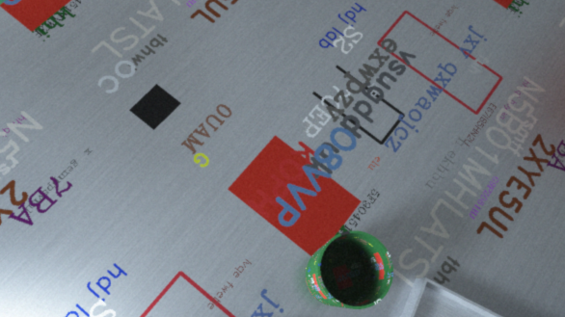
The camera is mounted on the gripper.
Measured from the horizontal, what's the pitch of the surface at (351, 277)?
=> 0°
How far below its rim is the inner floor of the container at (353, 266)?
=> 66 mm
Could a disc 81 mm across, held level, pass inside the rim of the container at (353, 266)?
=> nope
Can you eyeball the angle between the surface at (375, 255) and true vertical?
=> 0°
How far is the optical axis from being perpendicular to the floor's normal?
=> 71°
